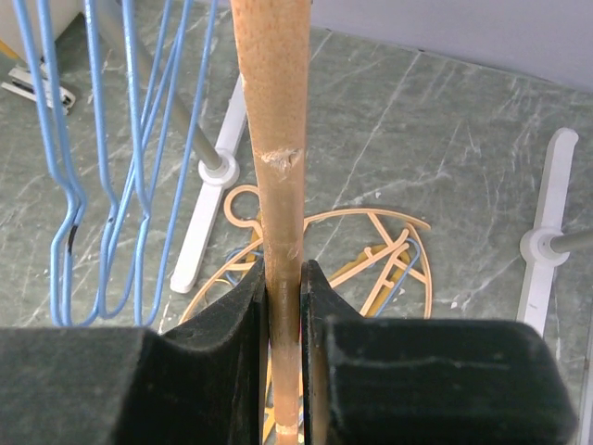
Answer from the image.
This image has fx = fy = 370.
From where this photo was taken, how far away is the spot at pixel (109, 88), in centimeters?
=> Close to 58.8 centimeters.
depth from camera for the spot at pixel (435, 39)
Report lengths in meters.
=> Maybe 0.575 meters.
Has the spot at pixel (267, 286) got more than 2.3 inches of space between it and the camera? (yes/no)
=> yes
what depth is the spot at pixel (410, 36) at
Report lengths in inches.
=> 23.0 inches.
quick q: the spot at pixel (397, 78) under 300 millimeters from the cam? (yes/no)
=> no
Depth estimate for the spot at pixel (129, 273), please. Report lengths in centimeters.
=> The spot at pixel (129, 273) sits about 53.0 centimeters away.
